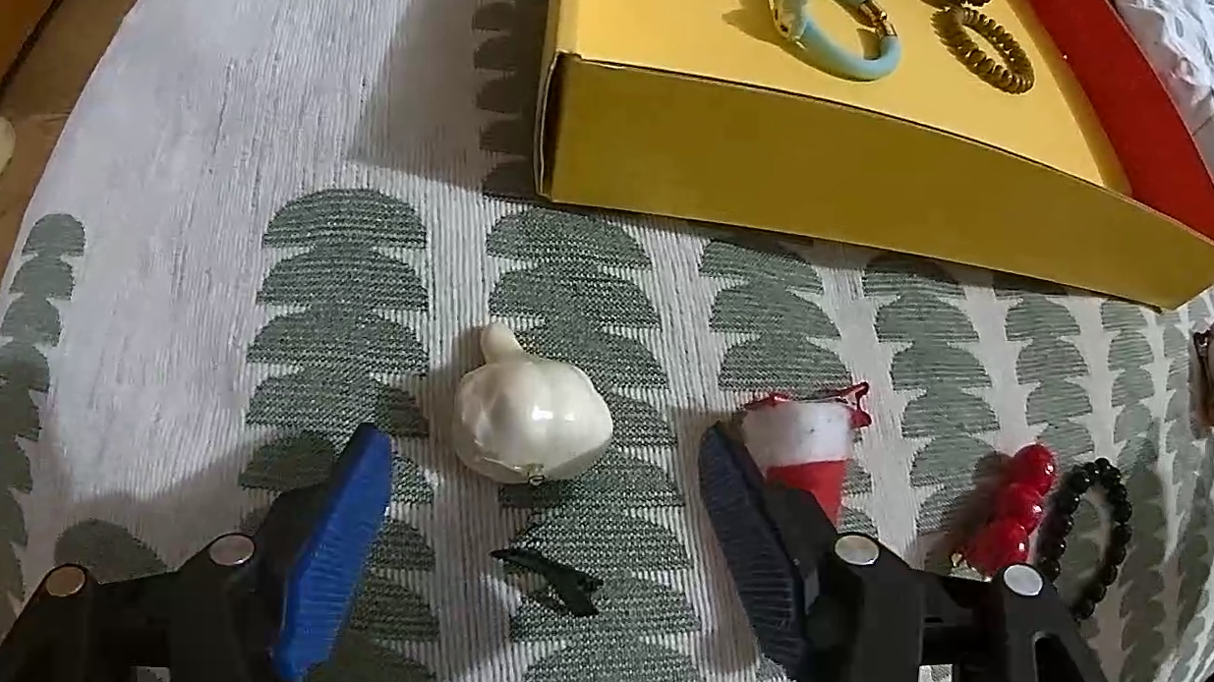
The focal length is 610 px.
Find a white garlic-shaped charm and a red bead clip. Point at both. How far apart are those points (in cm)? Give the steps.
White garlic-shaped charm: at (533, 418), depth ≈ 11.9 cm
Red bead clip: at (1014, 504), depth ≈ 13.5 cm
Offset in the image plane ≈ 15.5 cm
Depth offset = 13.5 - 11.9 = 1.6 cm
Distance = √(offset in the image plane² + depth offset²) = √(15.5² + 1.6²) = 15.6 cm
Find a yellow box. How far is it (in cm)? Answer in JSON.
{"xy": [729, 170], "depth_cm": 14.7}
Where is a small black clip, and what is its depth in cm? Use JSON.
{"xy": [573, 591], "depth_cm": 12.5}
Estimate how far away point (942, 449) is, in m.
0.159
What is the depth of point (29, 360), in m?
0.144
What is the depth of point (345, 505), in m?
0.092
